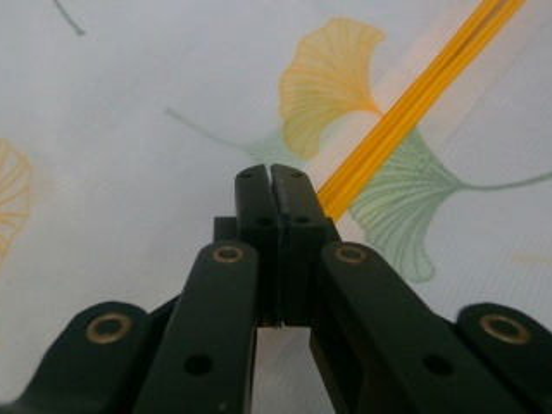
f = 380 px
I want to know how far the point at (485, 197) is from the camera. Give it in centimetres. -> 11.9
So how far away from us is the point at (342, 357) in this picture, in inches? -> 2.7
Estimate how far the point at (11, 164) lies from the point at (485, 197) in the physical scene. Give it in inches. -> 5.9
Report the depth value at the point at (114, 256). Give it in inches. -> 4.2
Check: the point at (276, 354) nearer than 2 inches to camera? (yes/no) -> No
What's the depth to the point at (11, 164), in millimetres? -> 113
